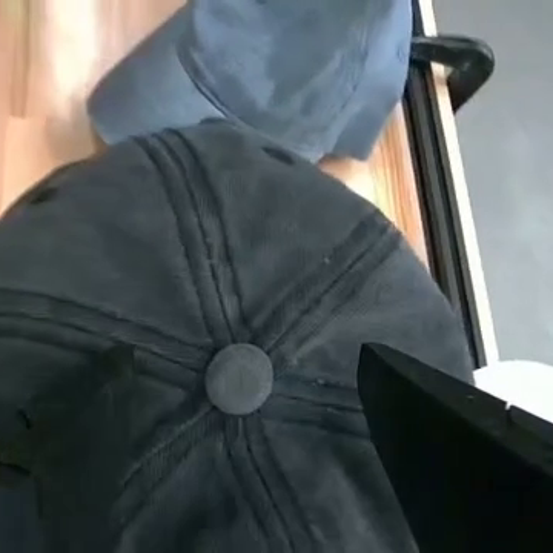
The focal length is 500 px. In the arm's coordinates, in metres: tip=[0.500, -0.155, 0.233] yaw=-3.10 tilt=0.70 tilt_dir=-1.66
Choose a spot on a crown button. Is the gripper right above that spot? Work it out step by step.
Crown button: pixel (240, 377)
Spot straight below the gripper: (254, 361)
Error right in the image ≈ -0.003 m
Error up in the image ≈ -0.004 m
Image right, in the arm's axes = (cos(yaw), sin(yaw)) = (cos(-3.10), sin(-3.10)) = (-0.999, -0.042)
Image up, in the arm's axes = (-sin(yaw), cos(yaw)) = (0.042, -0.999)
Move = error right × image right + error up × image up = -0.003 × (-0.999, -0.042) + (-0.004) × (0.042, -0.999) = (0.003, 0.004) m
Goal = tip + move = (0.500, -0.155) + (0.003, 0.004) = (0.503, -0.151) m
Distance to move = √(0.003² + 0.004²) = 0.005 m
Lined up (within 0.02 m)? 0.005 < 0.02, so yes
